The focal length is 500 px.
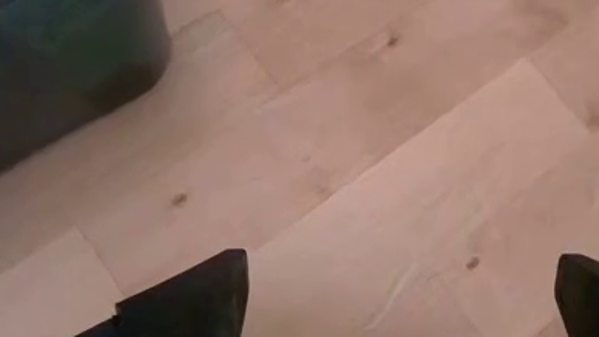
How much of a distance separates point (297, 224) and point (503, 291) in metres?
0.087

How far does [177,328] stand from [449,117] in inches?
6.57

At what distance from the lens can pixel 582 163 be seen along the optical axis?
0.209 m

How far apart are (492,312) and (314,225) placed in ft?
0.260

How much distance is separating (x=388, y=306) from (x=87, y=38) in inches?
5.43

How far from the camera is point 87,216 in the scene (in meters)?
0.199

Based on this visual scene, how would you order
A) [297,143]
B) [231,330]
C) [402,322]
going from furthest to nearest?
[297,143]
[402,322]
[231,330]

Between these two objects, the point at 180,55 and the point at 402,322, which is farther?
the point at 180,55

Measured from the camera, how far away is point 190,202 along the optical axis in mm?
201

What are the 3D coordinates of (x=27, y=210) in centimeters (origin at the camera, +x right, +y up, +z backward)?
(-10.1, -1.6, -19.9)

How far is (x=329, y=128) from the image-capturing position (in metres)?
0.211

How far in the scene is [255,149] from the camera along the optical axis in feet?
0.682

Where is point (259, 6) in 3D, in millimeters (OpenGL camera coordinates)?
(-16, 70, -227)

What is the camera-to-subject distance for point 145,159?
206 mm

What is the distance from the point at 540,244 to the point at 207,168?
0.460ft

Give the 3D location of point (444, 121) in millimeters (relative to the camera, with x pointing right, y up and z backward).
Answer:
(63, 20, -213)

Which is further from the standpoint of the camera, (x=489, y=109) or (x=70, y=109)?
(x=489, y=109)

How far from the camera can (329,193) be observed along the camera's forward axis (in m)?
0.203

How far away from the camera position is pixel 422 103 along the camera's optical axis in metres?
0.216

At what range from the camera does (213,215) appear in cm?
20.0

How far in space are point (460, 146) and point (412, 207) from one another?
0.114 ft

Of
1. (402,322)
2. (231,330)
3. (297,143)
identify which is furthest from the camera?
(297,143)

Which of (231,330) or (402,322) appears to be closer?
(231,330)
